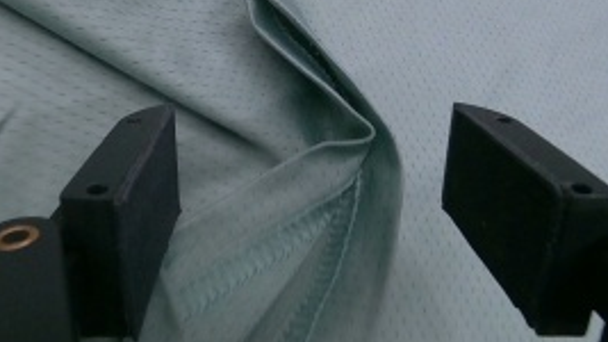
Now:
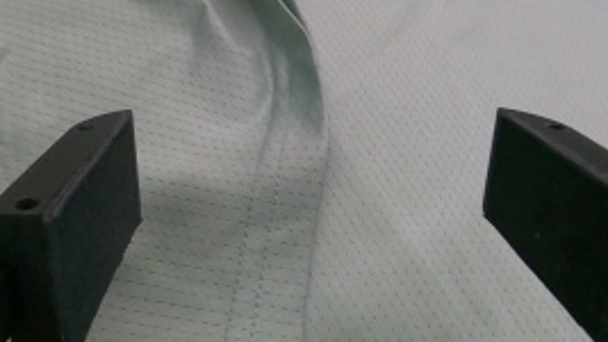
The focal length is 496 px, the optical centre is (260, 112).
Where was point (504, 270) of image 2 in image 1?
out of view
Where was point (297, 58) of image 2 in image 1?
[380, 141]
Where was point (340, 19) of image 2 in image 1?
[427, 81]
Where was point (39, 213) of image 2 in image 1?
on the gripper
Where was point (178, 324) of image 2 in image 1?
out of view
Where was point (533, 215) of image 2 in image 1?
on the gripper
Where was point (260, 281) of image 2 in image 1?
out of view
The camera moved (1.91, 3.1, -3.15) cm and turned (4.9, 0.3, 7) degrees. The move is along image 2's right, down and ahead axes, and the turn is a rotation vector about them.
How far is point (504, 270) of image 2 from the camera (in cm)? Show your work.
Same point in image 1: out of view, so can't triangulate
Depth by eye ~ 14.5 cm
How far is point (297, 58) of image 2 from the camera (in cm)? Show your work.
Same point in image 1: (380, 141)
Lens distortion: small
Corrected for the turn = (380, 141) rotated by (-4.9, -0.3, -7) degrees = (383, 169)
Parallax in y = 169 - 58 = 111 px
Pixels from centre = 169 - 112 = 57 px
Depth = (focal length * move down - pixels from centre * move ahead) / parallax = (496 * 3.1 - 57 * (-3.15)) / 111 = (1537.6 - (-179.55)) / 111 = 1717.15 / 111 = 15.5 cm
